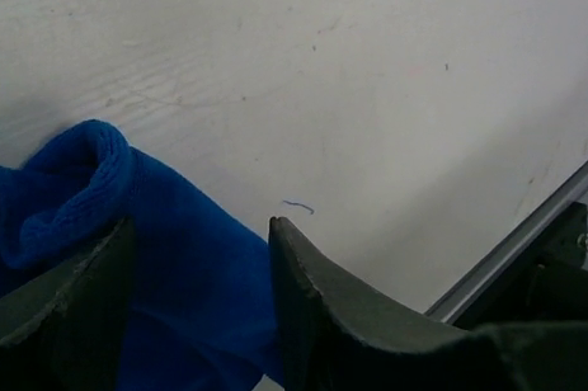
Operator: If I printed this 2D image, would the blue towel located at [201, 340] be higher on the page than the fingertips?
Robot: no
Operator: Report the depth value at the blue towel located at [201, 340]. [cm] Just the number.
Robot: 20
